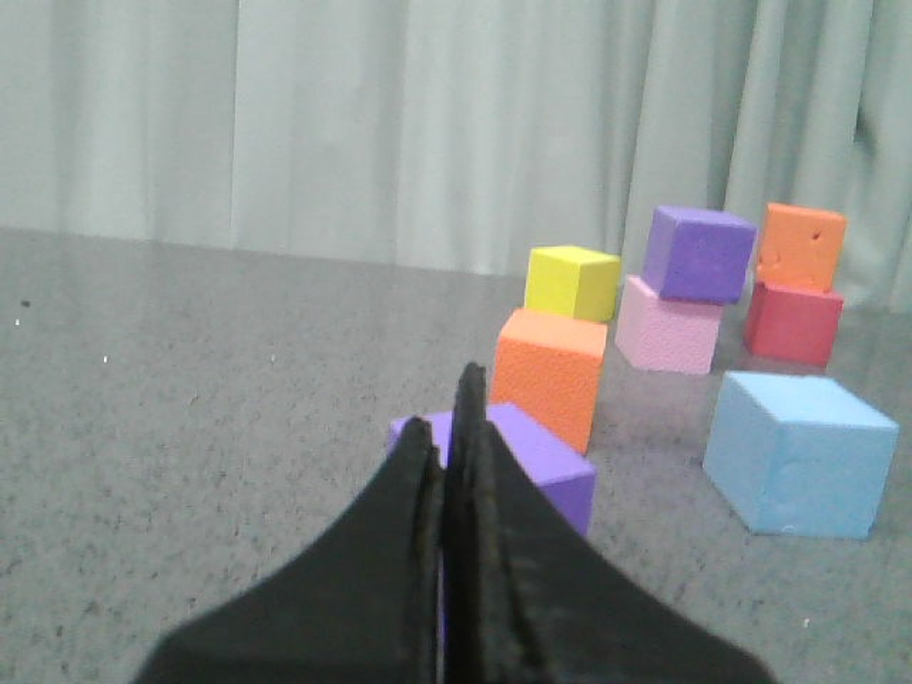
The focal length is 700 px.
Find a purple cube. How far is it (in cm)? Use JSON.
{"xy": [698, 250], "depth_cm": 51.2}
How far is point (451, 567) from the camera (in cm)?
9.9
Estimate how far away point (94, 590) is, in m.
0.257
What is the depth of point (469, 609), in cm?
8.2
